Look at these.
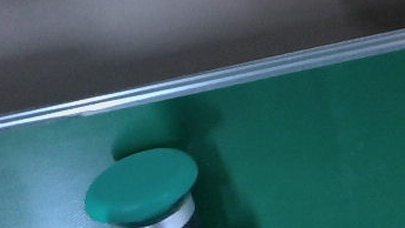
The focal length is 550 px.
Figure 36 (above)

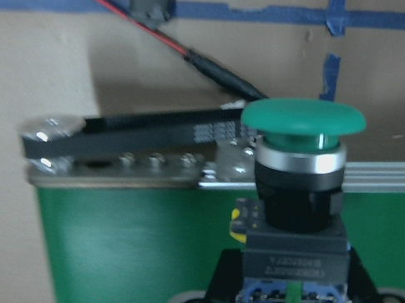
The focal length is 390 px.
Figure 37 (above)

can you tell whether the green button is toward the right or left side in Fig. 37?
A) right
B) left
A
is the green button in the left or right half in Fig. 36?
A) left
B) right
A
